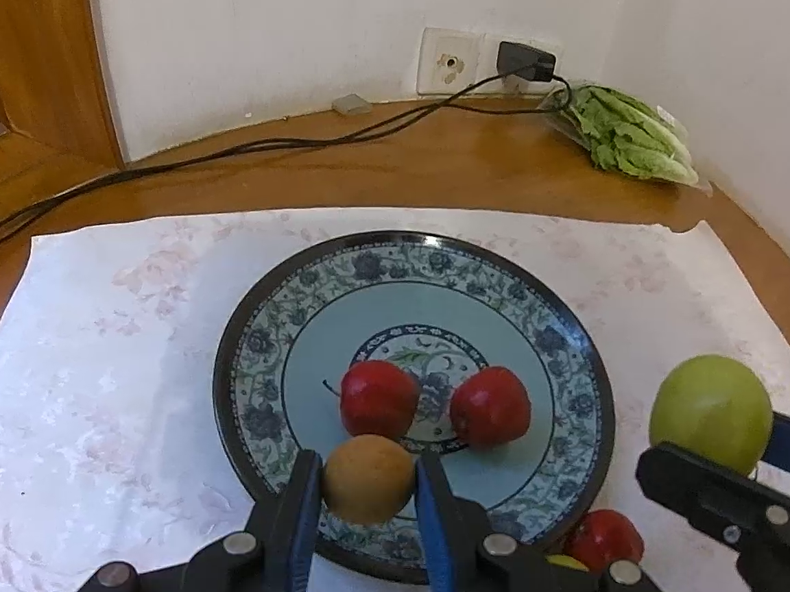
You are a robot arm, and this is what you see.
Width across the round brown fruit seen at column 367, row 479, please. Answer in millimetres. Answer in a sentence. A gripper closing on the round brown fruit seen at column 367, row 479 needs an opening of about 25mm.
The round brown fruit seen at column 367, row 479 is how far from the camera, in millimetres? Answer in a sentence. The round brown fruit seen at column 367, row 479 appears at a camera distance of 108mm.
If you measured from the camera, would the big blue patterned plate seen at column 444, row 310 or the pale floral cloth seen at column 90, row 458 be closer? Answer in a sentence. Between the big blue patterned plate seen at column 444, row 310 and the pale floral cloth seen at column 90, row 458, the lens is nearest to the pale floral cloth.
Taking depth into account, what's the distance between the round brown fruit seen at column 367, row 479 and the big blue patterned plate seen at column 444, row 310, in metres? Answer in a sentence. The 3D distance between the round brown fruit seen at column 367, row 479 and the big blue patterned plate seen at column 444, row 310 comes to 0.12m.
